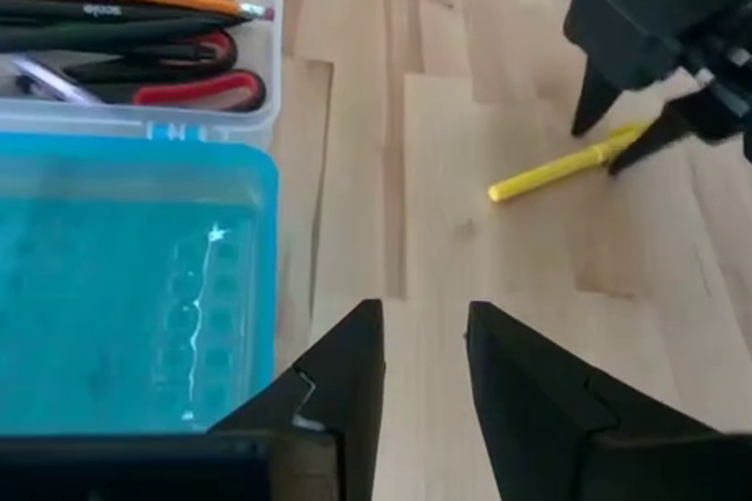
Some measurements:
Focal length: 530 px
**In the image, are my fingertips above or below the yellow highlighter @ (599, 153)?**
Below

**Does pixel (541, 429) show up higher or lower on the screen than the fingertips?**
Lower

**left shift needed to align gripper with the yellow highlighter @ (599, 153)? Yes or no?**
No

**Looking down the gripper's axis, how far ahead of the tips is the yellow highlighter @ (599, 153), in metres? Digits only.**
0.214

